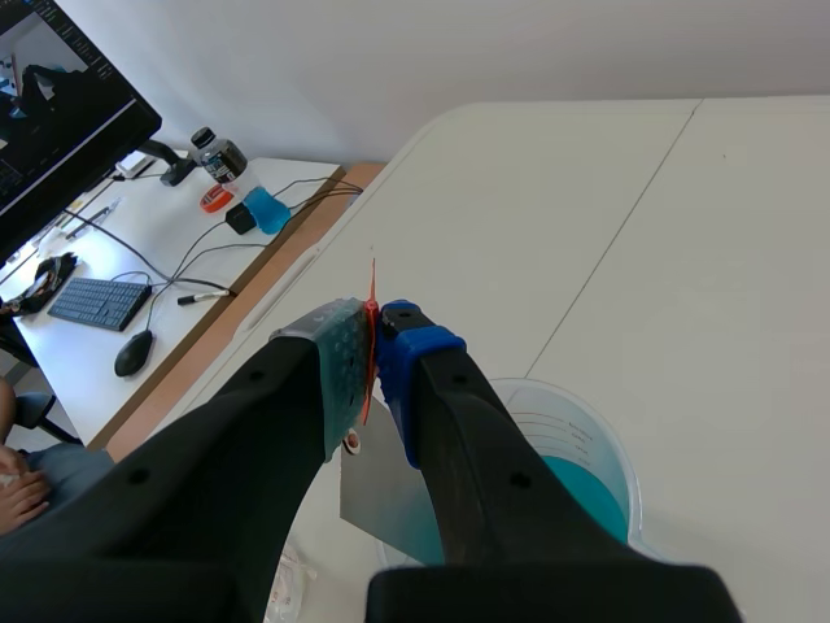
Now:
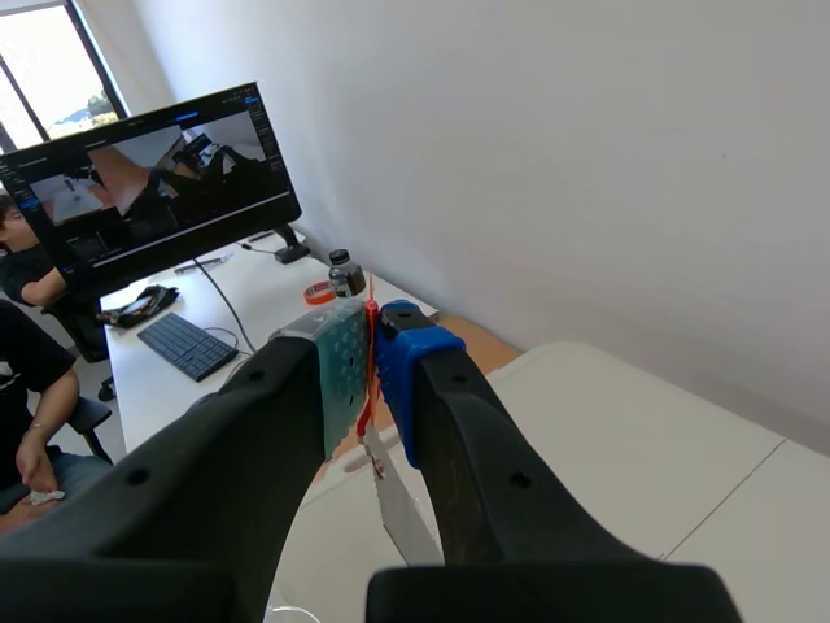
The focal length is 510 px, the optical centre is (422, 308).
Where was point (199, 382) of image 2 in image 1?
[122, 331]
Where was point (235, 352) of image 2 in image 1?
[148, 287]
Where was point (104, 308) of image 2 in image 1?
[4, 300]
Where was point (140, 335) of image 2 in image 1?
[51, 312]
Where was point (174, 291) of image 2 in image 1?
[70, 256]
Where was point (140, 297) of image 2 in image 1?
[38, 276]
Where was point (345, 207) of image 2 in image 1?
[205, 94]
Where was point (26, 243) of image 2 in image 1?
out of view
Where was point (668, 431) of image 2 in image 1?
[575, 151]
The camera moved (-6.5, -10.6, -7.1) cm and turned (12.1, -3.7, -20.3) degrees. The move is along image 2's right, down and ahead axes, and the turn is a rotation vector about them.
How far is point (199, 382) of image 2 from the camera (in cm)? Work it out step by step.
Match in image 1: (122, 331)
Lens distortion: small
Without the rotation = (122, 331) rotated by (-12.1, 3.7, 20.3) degrees = (153, 337)
Parallax in x = 153 − 199 = -46 px
Pixels from centre = 153 − 422 = -269 px
Depth = (focal length × move right − pixels from centre × move ahead) ÷ parallax = (510 × (-6.5) − (-269) × (-7.1)) ÷ (-46) = (-3315 − 1909.9) ÷ (-46) = -5224.9 ÷ (-46) = 113.6 cm
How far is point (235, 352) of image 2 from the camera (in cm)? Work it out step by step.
Match in image 1: (148, 287)
Lens distortion: small
Without the rotation = (148, 287) rotated by (-12.1, 3.7, 20.3) degrees = (195, 307)
Parallax in y = 307 − 352 = -45 px
Pixels from centre = 307 − 308 = -1 px
Depth = (focal length × move down − pixels from centre × move ahead) ÷ parallax = (510 × (-10.6) − (-1) × (-7.1)) ÷ (-45) = (-5406 − 7.1) ÷ (-45) = -5413.1 ÷ (-45) = 120.3 cm
